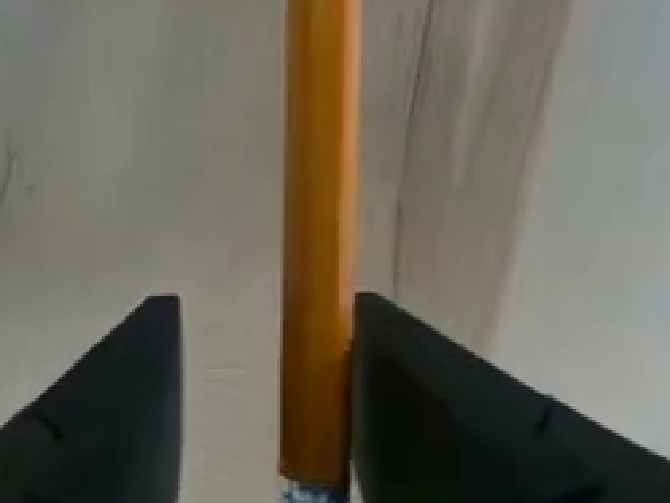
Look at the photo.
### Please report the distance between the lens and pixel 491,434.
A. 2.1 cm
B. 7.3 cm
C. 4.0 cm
B

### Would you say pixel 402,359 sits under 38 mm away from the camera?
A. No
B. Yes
A

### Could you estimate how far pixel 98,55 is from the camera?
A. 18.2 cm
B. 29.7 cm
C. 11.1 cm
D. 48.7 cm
C

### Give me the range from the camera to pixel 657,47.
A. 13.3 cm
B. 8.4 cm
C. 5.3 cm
A

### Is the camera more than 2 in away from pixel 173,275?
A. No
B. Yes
B

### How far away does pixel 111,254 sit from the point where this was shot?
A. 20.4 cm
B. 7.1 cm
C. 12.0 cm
C

